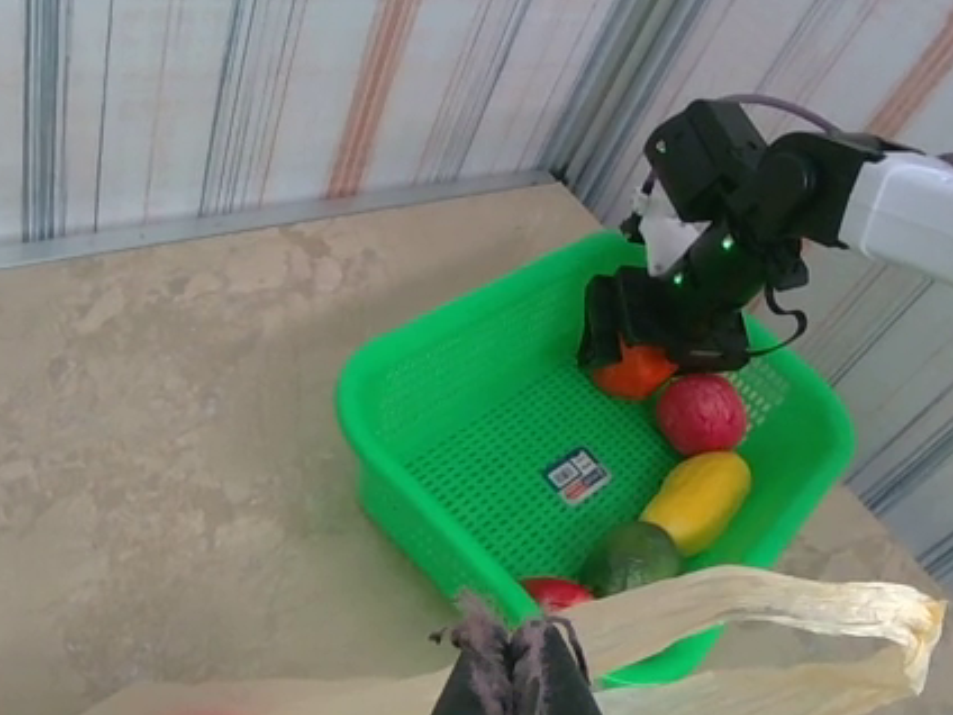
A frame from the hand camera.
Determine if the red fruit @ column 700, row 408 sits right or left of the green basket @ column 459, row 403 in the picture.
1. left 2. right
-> 2
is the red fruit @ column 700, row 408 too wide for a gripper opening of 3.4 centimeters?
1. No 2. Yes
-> 2
